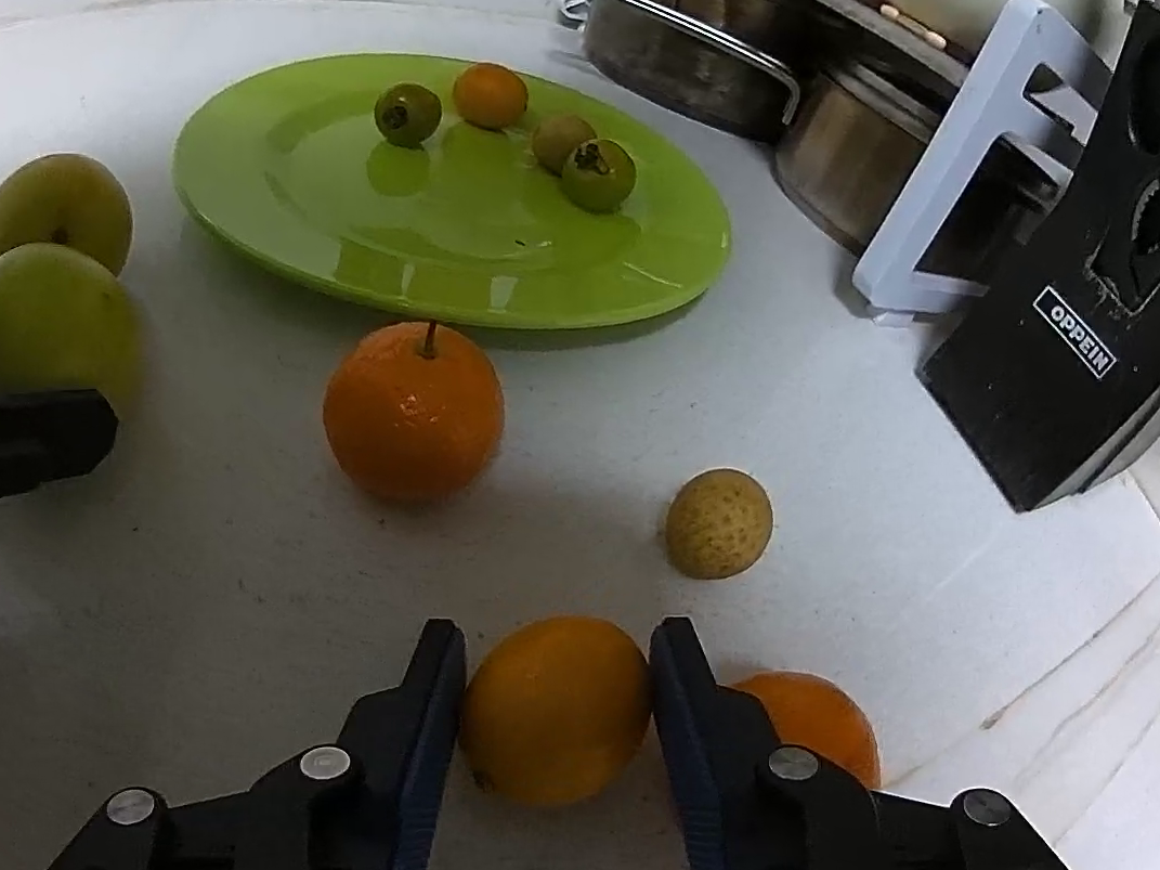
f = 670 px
- Scanning the photo from top to bottom, do you reach the small fruit at pixel (718, 521) before the orange at pixel (556, 706)?
- yes
- In a mirrored copy of this image, which would be further right, the orange at pixel (556, 706) or the pale round fruit at pixel (50, 320)?
- the pale round fruit
- Suppose the robot spins its wrist half a turn around the camera's viewing axis. Would the small fruit at pixel (718, 521) then appear left or right of the pale round fruit at pixel (50, 320)?
- left
- Which of the orange at pixel (556, 706) or the small fruit at pixel (718, 521) could the wrist camera touch with a shorter straight move?
- the orange
